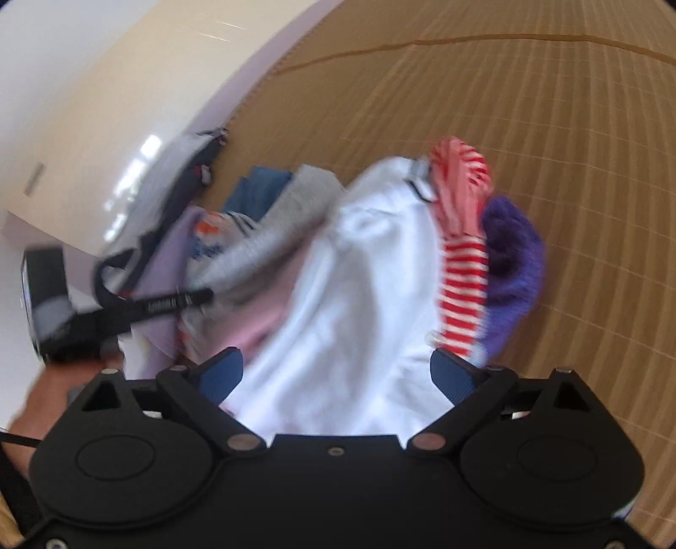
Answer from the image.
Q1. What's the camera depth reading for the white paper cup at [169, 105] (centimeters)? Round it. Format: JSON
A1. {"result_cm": null}

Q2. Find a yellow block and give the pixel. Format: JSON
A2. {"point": null}

